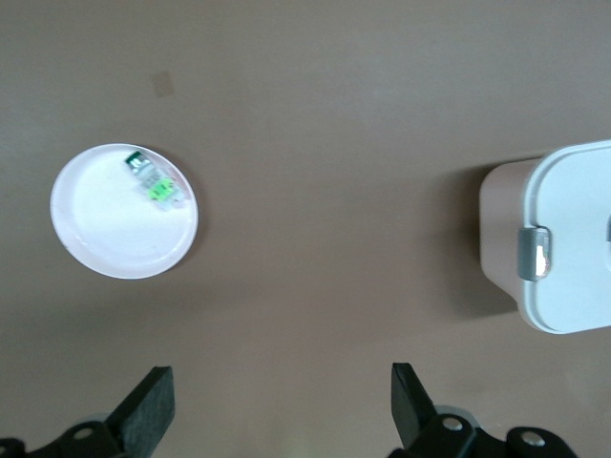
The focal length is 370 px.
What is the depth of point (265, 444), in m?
0.626
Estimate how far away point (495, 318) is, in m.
0.630
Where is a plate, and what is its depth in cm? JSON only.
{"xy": [115, 231], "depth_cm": 51.3}
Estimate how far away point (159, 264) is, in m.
0.526
